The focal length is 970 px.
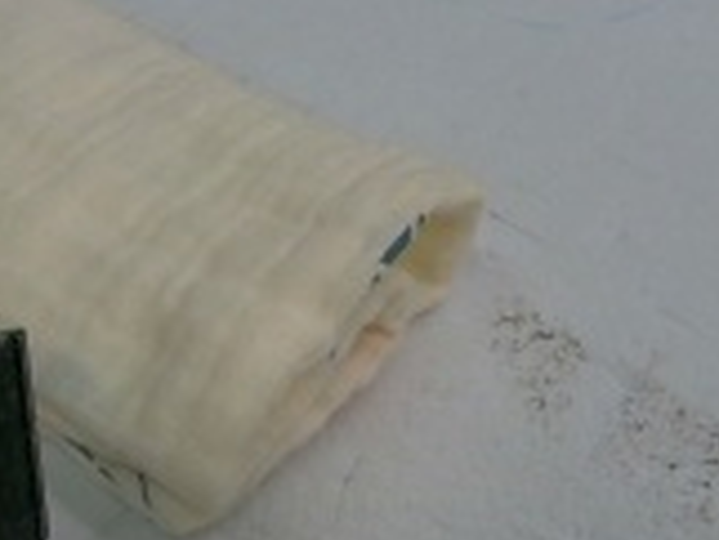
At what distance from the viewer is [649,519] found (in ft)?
0.511

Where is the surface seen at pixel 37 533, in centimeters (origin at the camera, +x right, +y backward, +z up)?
(-3.3, -9.7, -2.7)

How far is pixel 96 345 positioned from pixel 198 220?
0.027 meters

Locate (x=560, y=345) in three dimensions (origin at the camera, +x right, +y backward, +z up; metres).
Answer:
(0.037, -0.179, -0.014)

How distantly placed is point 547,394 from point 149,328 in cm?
7.1

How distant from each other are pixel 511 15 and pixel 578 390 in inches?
4.63

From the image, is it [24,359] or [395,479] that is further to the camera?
[395,479]

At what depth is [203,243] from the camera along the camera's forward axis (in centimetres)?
15.6

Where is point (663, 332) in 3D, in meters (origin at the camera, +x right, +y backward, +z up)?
(0.057, -0.183, -0.012)

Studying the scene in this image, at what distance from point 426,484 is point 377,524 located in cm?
1.1

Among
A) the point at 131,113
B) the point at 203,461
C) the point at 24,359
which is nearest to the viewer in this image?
the point at 24,359

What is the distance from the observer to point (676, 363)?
17.8 centimetres

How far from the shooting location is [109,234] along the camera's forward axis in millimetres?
159

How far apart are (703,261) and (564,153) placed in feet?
0.129

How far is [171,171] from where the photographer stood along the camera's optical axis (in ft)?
0.554

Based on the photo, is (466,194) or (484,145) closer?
(466,194)

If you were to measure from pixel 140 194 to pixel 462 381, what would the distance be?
2.55 inches

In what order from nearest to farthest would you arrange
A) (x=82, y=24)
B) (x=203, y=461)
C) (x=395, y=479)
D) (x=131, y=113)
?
1. (x=203, y=461)
2. (x=395, y=479)
3. (x=131, y=113)
4. (x=82, y=24)

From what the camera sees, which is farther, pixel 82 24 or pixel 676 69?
pixel 676 69

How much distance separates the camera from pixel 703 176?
214mm

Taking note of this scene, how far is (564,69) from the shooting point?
23.8cm

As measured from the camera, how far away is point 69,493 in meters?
0.154

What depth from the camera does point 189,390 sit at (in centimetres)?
14.0
